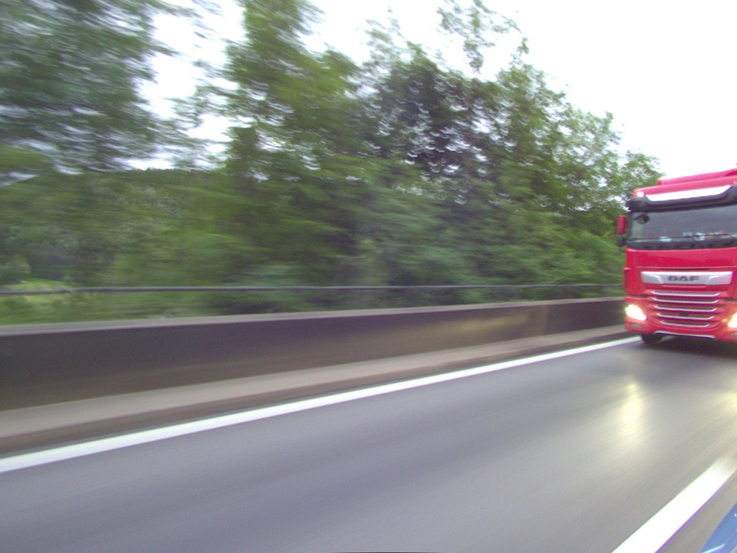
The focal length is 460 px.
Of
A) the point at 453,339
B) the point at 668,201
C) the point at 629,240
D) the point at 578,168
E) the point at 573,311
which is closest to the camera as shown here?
the point at 453,339

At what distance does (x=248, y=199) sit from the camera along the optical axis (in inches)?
727

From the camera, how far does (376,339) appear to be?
280 inches

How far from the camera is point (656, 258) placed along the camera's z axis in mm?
9345

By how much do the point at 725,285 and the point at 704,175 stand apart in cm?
219

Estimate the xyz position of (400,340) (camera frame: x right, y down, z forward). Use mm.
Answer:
(530, 997, 7423)

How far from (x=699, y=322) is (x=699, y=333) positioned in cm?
27

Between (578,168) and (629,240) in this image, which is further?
(578,168)

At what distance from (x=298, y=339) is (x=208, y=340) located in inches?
48.1

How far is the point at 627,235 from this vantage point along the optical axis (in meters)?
10.0

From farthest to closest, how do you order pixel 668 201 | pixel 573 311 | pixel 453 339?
pixel 573 311
pixel 668 201
pixel 453 339

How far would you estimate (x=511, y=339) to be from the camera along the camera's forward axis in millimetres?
9382

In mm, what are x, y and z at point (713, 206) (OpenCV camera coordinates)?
(6843, -1330, 8756)

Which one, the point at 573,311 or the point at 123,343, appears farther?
the point at 573,311

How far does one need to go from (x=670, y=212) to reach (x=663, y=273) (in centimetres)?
129

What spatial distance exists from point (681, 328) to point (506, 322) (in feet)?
11.4

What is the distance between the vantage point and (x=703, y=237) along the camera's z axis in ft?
28.7

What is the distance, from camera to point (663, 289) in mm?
9216

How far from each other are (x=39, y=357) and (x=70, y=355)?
0.80 feet

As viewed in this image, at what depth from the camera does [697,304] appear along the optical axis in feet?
28.6

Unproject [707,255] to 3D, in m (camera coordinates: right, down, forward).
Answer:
(6.60, -0.38, 8.60)

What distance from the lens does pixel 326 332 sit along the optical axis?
259 inches

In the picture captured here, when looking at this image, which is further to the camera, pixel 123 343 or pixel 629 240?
pixel 629 240
